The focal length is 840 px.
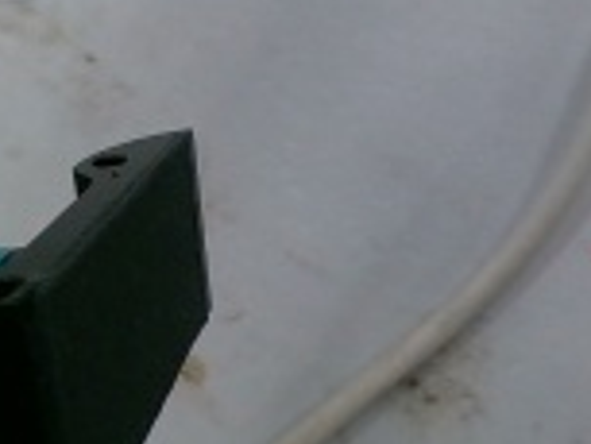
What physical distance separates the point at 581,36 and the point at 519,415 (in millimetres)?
95

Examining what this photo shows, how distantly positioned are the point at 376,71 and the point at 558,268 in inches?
2.61

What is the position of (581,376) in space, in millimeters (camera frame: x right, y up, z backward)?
(71, -39, -202)

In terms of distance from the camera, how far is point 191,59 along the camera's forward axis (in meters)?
0.215

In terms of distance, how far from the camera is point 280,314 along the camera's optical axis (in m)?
0.217

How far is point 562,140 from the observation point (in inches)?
7.77

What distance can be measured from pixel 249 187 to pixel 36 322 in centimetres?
14.1

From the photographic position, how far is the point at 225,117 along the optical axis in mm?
215

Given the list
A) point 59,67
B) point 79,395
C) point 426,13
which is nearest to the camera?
point 79,395

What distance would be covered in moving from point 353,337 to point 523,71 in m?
0.079

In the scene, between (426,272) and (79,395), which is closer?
(79,395)

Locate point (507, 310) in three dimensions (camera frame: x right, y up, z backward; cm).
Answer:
(5.3, -2.2, -20.4)

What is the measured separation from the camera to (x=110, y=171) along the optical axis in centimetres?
10.1

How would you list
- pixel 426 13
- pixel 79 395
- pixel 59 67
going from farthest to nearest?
pixel 59 67, pixel 426 13, pixel 79 395

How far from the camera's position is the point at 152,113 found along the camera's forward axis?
0.718 feet

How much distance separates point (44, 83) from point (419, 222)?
101 mm

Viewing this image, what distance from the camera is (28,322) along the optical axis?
0.075 m

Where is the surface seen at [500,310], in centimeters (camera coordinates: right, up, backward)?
(5.1, -2.2, -20.5)

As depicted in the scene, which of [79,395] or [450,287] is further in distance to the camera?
[450,287]

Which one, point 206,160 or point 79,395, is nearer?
point 79,395

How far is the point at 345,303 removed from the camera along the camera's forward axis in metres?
0.213

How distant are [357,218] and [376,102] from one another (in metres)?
0.029

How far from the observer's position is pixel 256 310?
218 millimetres
